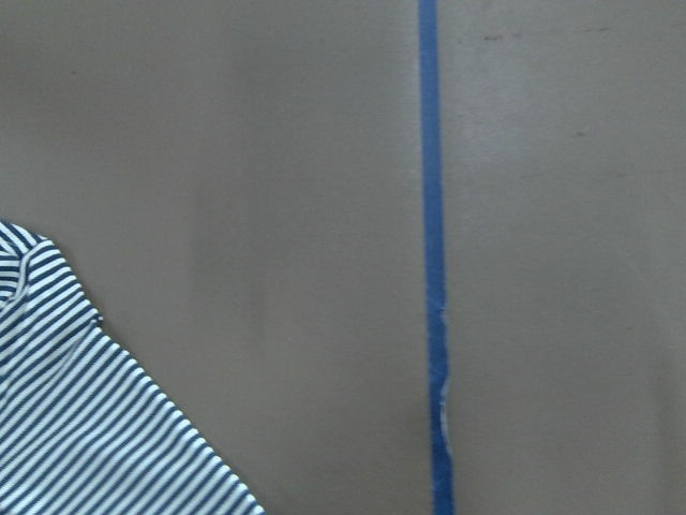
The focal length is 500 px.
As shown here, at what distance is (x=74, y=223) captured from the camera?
287 mm

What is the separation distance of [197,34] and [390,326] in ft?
0.68

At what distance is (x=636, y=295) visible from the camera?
0.24m

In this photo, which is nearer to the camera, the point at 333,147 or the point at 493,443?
the point at 493,443

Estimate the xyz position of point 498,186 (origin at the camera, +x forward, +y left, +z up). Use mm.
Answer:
(259, -81, 37)

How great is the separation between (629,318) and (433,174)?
0.12 metres

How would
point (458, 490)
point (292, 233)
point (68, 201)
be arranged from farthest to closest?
point (68, 201) > point (292, 233) > point (458, 490)

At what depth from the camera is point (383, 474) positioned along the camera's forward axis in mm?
240

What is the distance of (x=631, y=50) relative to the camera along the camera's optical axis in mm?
264

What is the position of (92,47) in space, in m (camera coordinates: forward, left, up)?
(0.307, 0.156, 0.129)

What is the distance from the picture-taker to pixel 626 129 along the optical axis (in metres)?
0.26

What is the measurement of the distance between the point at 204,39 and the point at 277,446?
23.7cm

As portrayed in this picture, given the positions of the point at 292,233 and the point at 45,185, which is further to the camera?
the point at 45,185

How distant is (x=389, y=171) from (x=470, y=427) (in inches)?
5.38

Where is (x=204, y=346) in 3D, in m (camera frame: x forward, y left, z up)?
(0.263, 0.074, -0.048)

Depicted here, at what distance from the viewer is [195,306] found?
0.27 metres

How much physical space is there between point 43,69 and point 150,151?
0.10 meters

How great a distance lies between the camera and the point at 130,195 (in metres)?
0.28

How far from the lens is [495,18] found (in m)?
0.28

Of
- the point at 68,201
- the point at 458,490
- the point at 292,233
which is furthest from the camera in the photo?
the point at 68,201

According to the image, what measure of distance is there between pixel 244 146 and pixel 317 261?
79 mm

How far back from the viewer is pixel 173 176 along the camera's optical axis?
0.28 meters

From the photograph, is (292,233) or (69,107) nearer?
(292,233)
